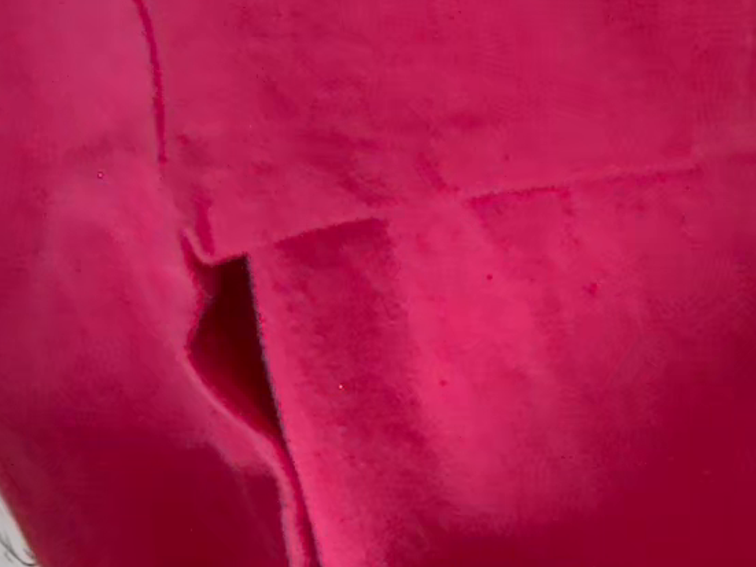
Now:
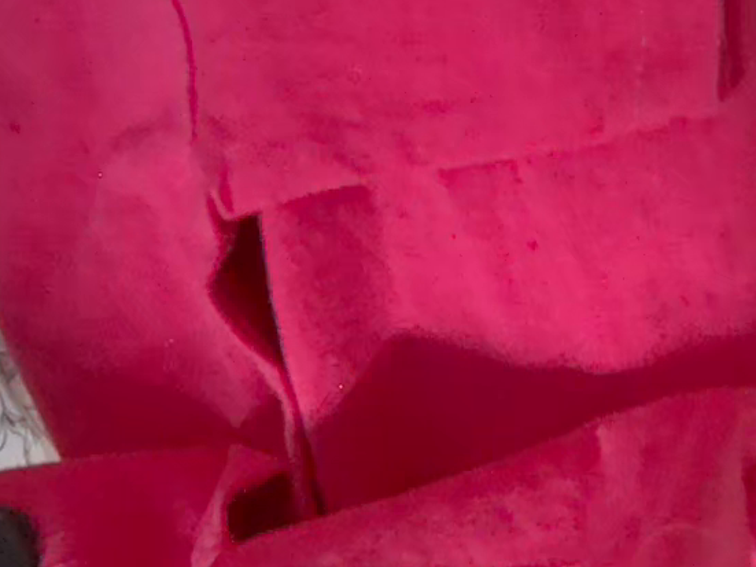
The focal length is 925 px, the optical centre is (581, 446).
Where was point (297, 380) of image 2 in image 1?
[297, 453]
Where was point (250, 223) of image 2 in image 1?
[235, 266]
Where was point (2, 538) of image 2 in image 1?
moved
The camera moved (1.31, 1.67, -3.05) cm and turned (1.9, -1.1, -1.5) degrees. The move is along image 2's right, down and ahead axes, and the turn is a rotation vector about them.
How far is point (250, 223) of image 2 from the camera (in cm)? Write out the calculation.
Match in image 1: (235, 266)
Lens distortion: small, but non-square pixels can throw off triangulation
Depth ≈ 17.7 cm
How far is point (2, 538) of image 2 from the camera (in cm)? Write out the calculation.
Match in image 1: it moved, so can't triangulate
Depth ≈ 17.5 cm
